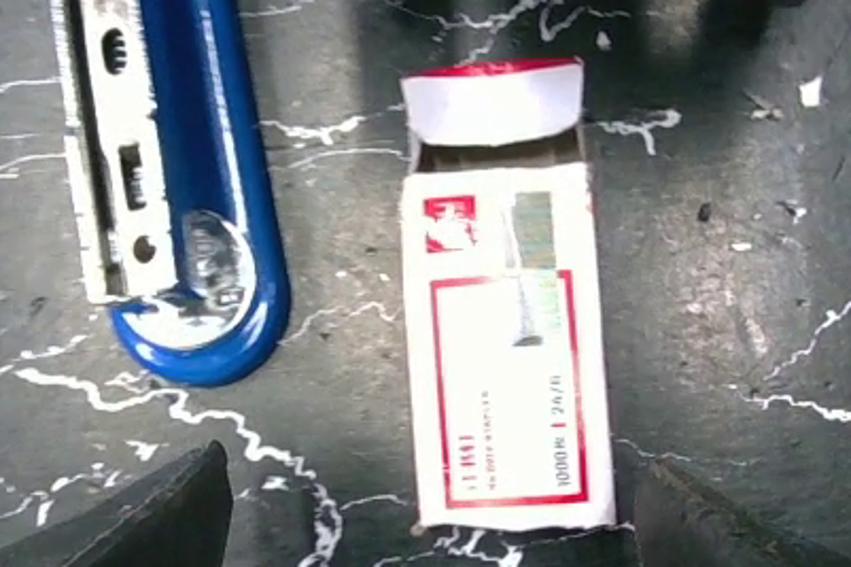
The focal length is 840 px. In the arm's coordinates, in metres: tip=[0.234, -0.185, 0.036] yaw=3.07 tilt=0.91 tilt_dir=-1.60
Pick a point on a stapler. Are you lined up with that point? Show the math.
Stapler: pixel (179, 230)
Going straight down, the gripper lands at: (431, 475)
Offset right in the picture: about -0.045 m
Offset up in the picture: about 0.045 m
Picture right, in the arm's axes = (cos(yaw), sin(yaw)) = (cos(3.07), sin(3.07)) = (-0.997, 0.072)
Picture up, in the arm's axes = (-sin(yaw), cos(yaw)) = (-0.072, -0.997)
Move = offset right * picture right + offset up * picture up = -0.045 * (-0.997, 0.072) + 0.045 * (-0.072, -0.997) = (0.042, -0.048) m
Target = tip + move = (0.234, -0.185) + (0.042, -0.048) = (0.276, -0.233) m
Length of the move = sqrt(0.042^2 + (-0.048)^2) = 0.064 m
Lined up (within 0.02 m)? 0.064 >= 0.02, so no
